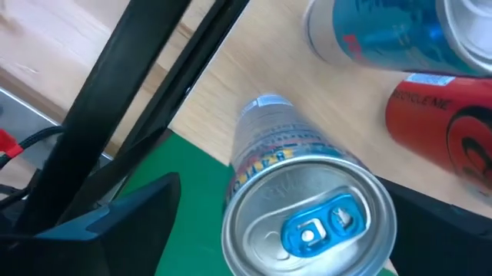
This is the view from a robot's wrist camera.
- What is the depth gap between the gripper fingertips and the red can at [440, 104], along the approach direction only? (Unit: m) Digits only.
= 0.042
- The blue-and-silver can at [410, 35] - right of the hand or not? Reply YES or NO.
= YES.
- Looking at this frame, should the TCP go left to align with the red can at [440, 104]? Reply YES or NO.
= NO.
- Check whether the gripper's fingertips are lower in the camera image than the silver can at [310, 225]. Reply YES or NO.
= NO.
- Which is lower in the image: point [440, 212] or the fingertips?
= Point [440, 212].
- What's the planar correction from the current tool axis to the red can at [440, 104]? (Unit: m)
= right by 0.098, up by 0.027
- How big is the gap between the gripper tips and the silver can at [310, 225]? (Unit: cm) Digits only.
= 3.8
